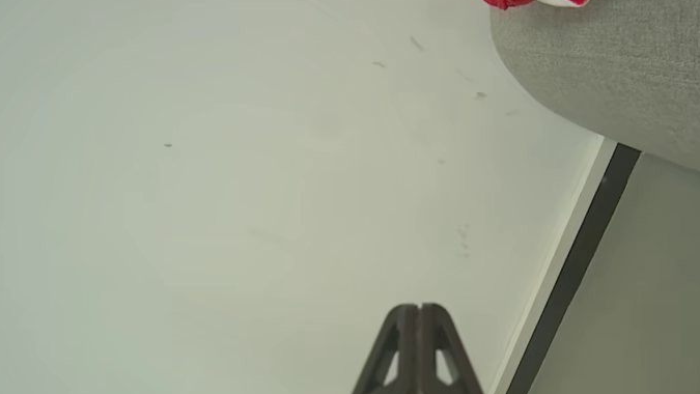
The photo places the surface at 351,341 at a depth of 72.8 centimetres.
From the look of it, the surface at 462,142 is 64.8 centimetres from the camera.
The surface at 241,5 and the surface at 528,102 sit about 34.3 centimetres from each other.
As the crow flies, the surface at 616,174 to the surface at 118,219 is 64.3 centimetres.
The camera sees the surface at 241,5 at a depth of 59.2 centimetres.
